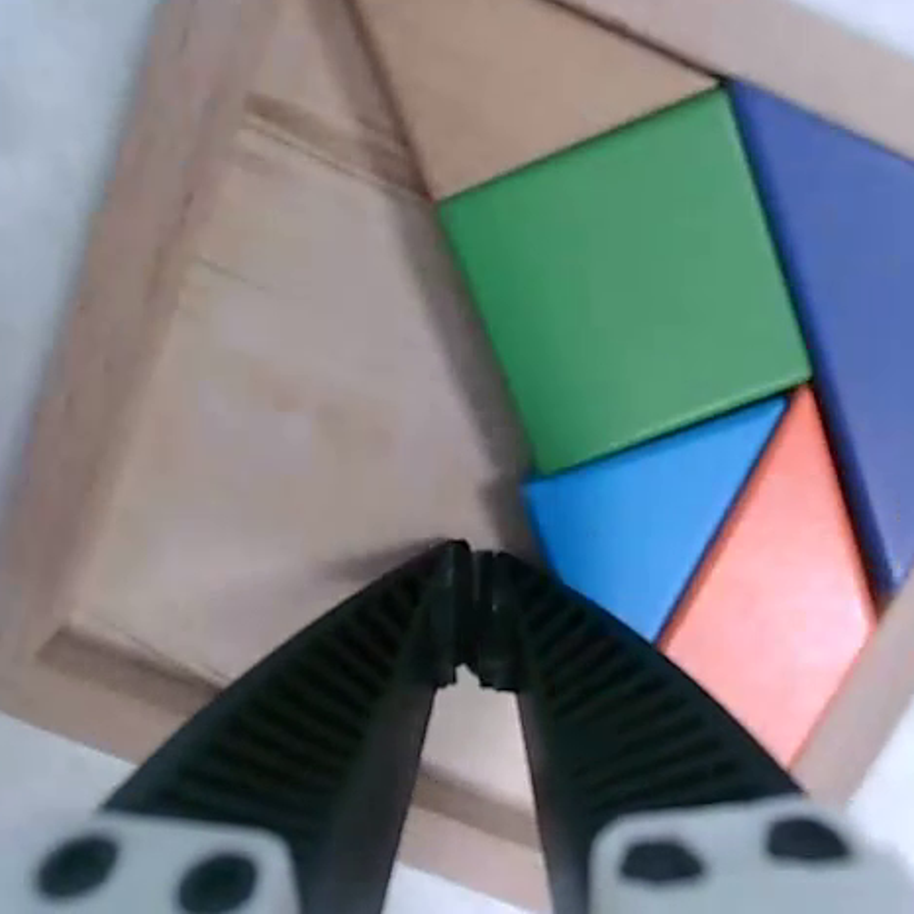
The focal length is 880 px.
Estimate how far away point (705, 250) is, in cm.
10.1
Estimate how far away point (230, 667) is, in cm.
12.2
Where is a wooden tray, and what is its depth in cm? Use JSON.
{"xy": [271, 414], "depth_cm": 11.4}
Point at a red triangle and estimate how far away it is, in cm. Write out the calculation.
Position in the image: (773, 620)
Endpoints: (721, 536), (874, 620)
Span in the image = √((874 − 721)² + (620 − 536)²) = 175 px
True span ≈ 2.2 cm
Distance from the camera = focal length × true span / span in the image = 880 × 2.2 / 175 = 11.1 cm
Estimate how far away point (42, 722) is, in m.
0.123
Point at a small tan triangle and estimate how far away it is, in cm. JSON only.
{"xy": [503, 79], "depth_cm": 10.0}
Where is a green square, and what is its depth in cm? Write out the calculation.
Position in the image: (620, 267)
Endpoints: (579, 146), (686, 422)
Span in the image = √((686 − 579)² + (422 − 146)²) = 296 px
True span ≈ 3.4 cm
Distance from the camera = focal length × true span / span in the image = 880 × 3.4 / 296 = 10.1 cm
